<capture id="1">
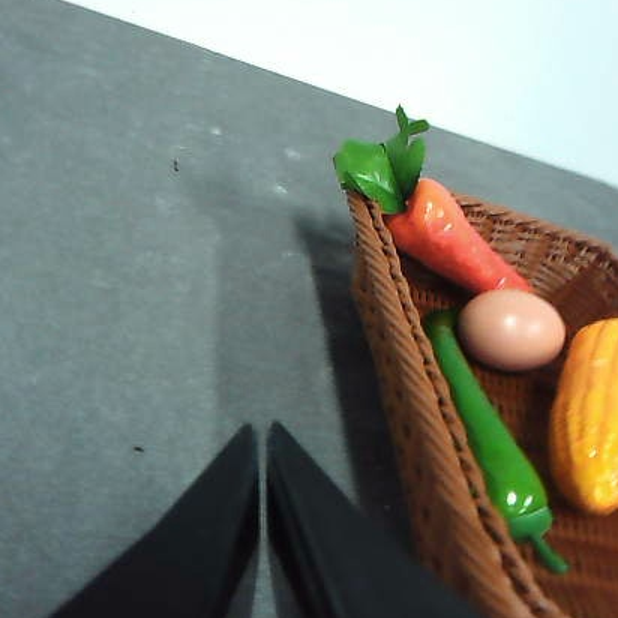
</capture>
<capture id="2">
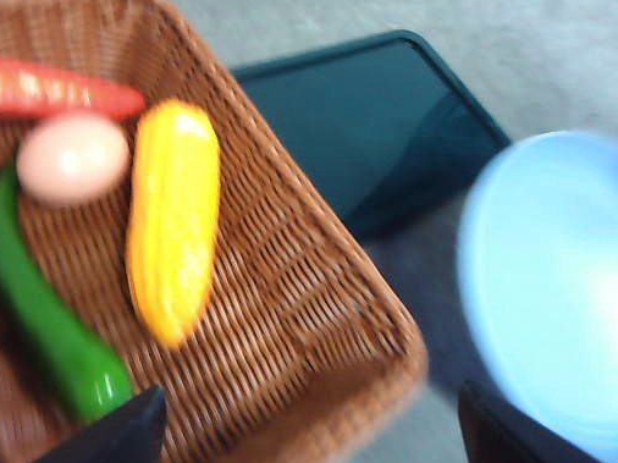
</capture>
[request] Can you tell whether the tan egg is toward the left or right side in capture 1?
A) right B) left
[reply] A
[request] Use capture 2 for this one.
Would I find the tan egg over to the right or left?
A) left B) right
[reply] A
